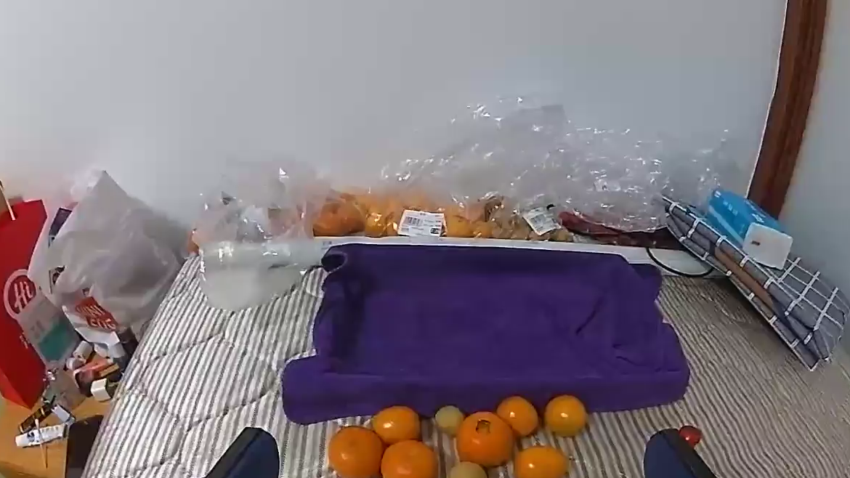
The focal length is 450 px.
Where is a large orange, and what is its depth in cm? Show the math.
Position in the image: (484, 435)
Opposite edges: (457, 431), (513, 447)
Apparent size = √((513 - 457)² + (447 - 431)²) = 58 px
Physical size ≈ 4.3 cm
Depth = focal length · physical size / apparent size = 450 · 4.3 / 58 = 33.4 cm
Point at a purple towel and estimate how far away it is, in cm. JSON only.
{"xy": [427, 327], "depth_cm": 44.5}
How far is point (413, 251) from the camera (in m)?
0.50
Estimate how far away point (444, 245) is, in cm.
51.4
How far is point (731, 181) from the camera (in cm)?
71.0
